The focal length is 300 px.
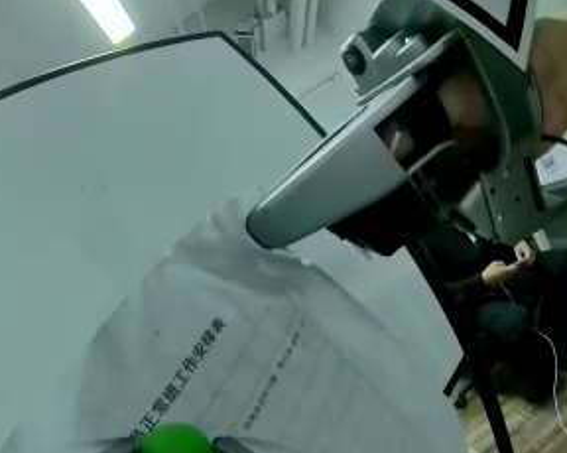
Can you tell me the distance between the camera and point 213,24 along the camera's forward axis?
2867mm

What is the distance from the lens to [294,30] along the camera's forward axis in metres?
3.092

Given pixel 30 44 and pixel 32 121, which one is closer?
pixel 32 121

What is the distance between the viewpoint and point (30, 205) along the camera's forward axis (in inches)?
11.80

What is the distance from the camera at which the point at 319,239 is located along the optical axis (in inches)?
19.67

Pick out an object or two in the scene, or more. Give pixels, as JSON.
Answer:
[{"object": "paper", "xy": [278, 365]}]

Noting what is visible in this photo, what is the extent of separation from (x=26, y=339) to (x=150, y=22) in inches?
118.32

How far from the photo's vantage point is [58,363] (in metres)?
0.237

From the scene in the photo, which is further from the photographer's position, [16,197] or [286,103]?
[286,103]

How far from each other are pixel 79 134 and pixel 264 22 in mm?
3225

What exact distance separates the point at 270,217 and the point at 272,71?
3454 mm

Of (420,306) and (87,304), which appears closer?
(87,304)

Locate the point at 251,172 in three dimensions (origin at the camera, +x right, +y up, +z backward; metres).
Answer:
(-0.050, 0.088, -0.495)

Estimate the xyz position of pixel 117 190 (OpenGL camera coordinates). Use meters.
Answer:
(-0.222, 0.059, -0.370)

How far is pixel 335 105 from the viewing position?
314.5 cm

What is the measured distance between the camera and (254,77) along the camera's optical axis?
62.6cm

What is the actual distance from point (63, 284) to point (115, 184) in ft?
0.529

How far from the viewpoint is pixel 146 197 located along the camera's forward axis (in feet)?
1.267
